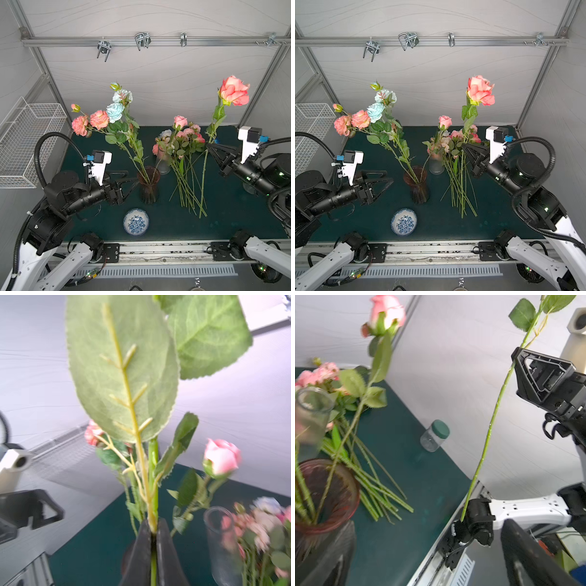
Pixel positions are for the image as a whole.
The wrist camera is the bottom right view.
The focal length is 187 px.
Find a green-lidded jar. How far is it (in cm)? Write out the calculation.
Position in the image: (435, 438)
Opposite edges: (424, 448), (445, 423)
Span in pixels = sqrt((445 - 424)^2 + (448 - 423)^2) = 33 px
True span ≈ 12.9 cm
Depth = focal length * true span / span in pixels = 187 * 12.9 / 33 = 73.1 cm
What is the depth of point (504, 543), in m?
0.095
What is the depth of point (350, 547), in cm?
9.1
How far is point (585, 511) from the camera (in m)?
0.442
